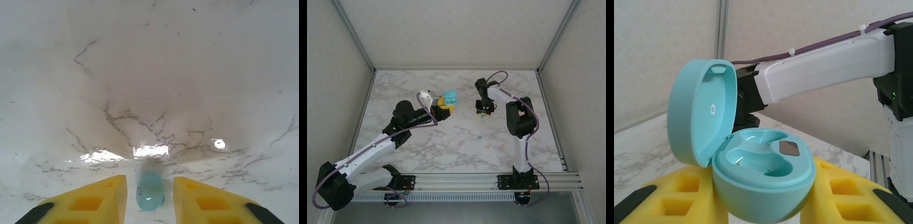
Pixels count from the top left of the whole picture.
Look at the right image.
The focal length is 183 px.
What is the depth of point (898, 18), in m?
0.236
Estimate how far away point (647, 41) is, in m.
0.536
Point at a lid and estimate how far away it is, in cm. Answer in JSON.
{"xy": [702, 112], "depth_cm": 8.6}
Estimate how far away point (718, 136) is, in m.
0.099
